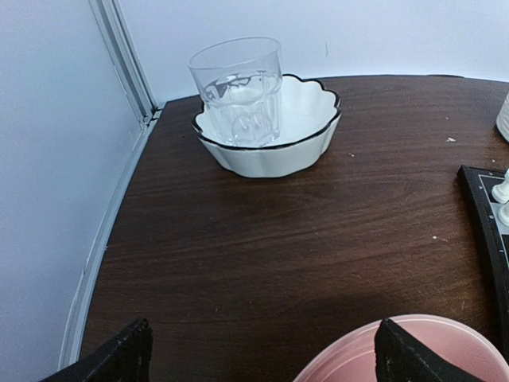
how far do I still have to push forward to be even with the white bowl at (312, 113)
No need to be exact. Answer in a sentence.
Projected onto the approach axis, the distance from the fingertips to the white bowl at (312, 113) comes to 9 inches.
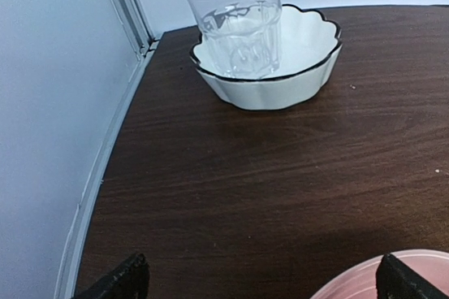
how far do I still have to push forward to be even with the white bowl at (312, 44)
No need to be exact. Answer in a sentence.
Projected onto the approach axis, the distance from the fingertips to the white bowl at (312, 44) comes to 9 inches.
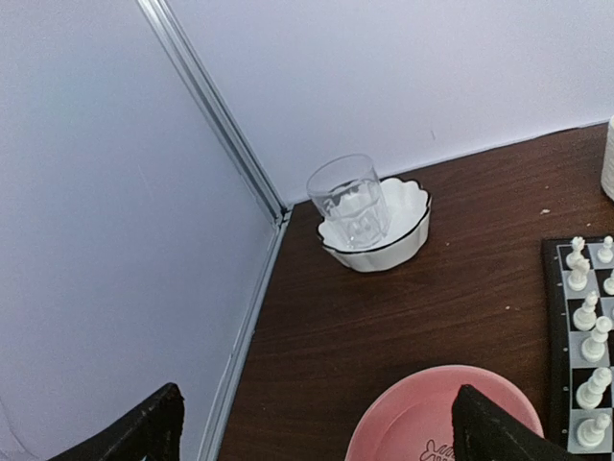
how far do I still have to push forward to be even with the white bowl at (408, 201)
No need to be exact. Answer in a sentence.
Projected onto the approach axis, the distance from the fingertips to the white bowl at (408, 201) comes to 13 inches.
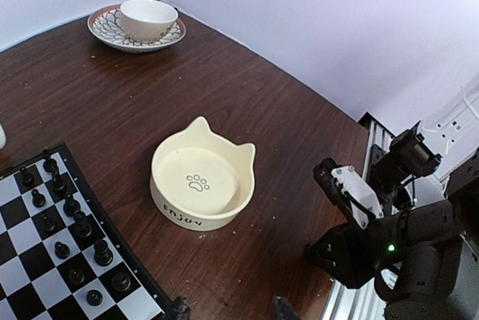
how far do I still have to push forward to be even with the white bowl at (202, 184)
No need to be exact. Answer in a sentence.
Projected onto the approach axis, the distance from the fingertips to the white bowl at (202, 184) comes to 9 inches.
